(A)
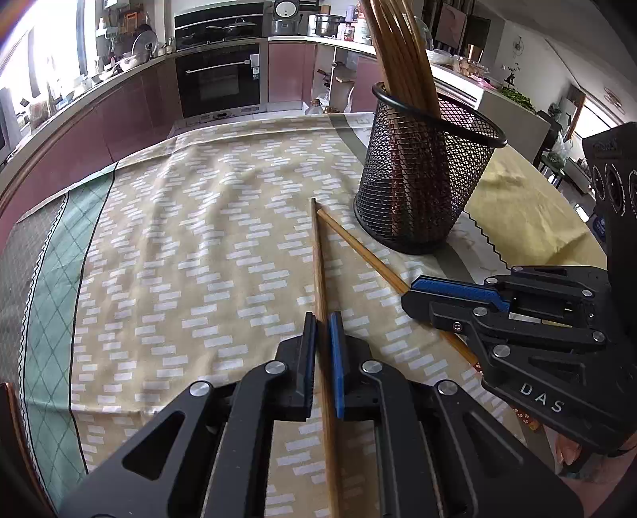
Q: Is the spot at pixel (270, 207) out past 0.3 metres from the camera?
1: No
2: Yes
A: 1
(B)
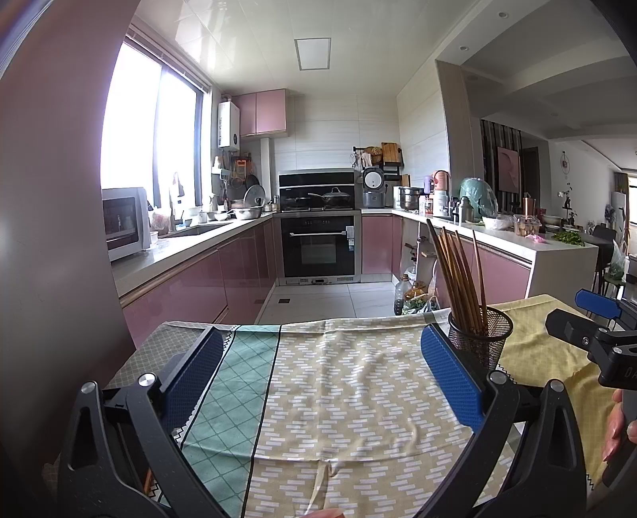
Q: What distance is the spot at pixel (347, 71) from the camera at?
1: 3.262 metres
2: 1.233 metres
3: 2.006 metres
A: 3
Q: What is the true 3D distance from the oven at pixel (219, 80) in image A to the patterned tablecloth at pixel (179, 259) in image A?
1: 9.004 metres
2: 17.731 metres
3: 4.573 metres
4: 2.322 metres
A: 4
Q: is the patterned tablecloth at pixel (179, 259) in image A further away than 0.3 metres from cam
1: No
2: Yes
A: 1
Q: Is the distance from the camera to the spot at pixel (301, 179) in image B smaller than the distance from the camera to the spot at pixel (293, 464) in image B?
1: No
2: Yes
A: 1
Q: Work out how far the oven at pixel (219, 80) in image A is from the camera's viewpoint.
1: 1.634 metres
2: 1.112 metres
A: 1
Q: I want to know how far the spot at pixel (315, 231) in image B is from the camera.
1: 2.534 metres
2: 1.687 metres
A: 1
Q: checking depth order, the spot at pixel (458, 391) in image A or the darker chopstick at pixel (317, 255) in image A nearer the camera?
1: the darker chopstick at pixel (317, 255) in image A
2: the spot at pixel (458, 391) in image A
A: 2
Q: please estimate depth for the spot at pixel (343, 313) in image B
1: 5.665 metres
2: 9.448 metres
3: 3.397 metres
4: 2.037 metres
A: 4
